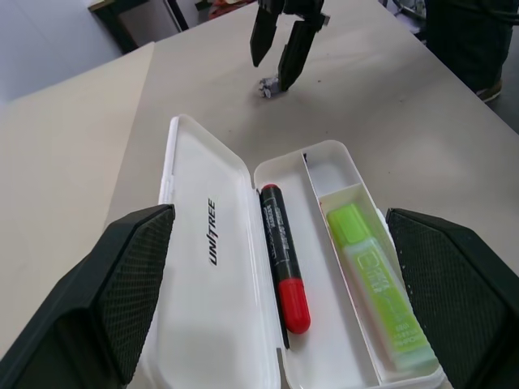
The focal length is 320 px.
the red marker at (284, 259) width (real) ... 0.7 inches.
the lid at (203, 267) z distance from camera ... 6.5 inches.
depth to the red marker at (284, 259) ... 8.5 inches.
